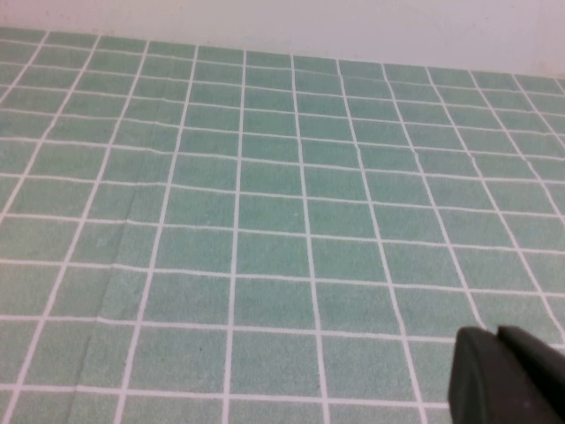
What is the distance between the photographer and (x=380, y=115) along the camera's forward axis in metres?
0.516

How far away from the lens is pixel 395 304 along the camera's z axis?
33.0 cm

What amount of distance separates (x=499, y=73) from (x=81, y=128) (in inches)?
18.35

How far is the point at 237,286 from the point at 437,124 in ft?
0.964

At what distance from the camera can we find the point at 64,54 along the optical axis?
534 millimetres

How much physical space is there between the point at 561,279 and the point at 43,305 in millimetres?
331

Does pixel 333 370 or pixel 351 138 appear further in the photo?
pixel 351 138

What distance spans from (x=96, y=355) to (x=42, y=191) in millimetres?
147

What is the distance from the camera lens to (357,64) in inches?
23.62

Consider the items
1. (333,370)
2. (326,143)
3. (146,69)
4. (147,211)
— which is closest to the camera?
(333,370)

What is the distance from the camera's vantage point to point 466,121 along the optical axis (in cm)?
52.6

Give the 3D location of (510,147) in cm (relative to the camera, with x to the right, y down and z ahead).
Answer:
(21.7, -6.5, 49.5)

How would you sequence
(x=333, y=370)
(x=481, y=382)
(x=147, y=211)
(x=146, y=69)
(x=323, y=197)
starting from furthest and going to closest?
1. (x=146, y=69)
2. (x=323, y=197)
3. (x=147, y=211)
4. (x=333, y=370)
5. (x=481, y=382)

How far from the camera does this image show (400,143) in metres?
0.480

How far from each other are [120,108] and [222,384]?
0.288 meters

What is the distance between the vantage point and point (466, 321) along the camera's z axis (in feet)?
1.075

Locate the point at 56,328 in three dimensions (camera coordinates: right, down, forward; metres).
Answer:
(-0.117, 0.059, 0.287)

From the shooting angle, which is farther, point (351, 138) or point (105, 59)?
point (105, 59)

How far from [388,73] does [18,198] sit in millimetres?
403

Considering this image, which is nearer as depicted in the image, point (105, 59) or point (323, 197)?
point (323, 197)

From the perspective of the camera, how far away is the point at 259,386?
0.904ft

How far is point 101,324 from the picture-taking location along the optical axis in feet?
0.957

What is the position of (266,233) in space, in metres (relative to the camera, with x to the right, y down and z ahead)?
(-0.006, 0.010, 0.365)
